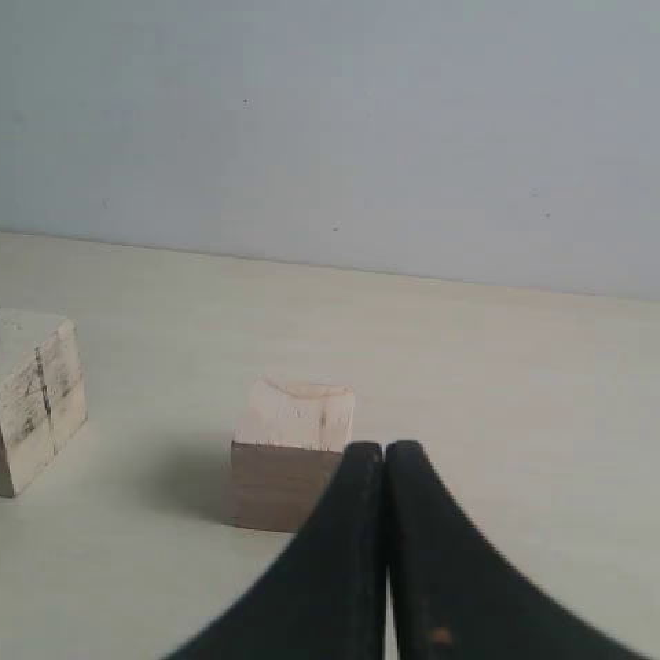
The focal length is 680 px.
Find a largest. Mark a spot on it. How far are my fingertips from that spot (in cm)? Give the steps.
Where the fingertips would meet: at (382, 494), depth ≈ 12.0 cm
Largest: at (4, 396), depth ≈ 37.0 cm
Forward = object depth − fingertip depth = 37.0 − 12.0 = 25.0 cm
Right of the fingertips ≈ -20.1 cm
Down from the fingertips ≈ 1.7 cm
Total distance = √(forward² + right² + down²) = √(25.0² + (-20.1)² + 1.7²) = 32.1 cm
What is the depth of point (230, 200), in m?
0.704
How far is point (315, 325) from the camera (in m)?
0.605
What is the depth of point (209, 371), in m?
0.523
